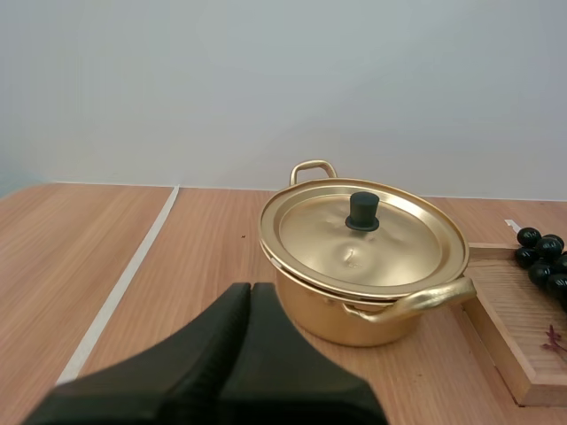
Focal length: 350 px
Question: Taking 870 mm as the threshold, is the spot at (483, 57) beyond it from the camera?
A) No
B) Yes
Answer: A

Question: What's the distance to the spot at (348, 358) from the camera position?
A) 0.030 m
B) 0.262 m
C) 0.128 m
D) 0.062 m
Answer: B

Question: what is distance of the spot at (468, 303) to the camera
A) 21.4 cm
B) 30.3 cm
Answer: B

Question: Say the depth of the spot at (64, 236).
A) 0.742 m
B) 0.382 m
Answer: B

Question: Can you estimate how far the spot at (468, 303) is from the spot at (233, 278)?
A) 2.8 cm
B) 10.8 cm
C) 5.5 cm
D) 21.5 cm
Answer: D

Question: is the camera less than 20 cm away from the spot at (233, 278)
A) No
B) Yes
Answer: A

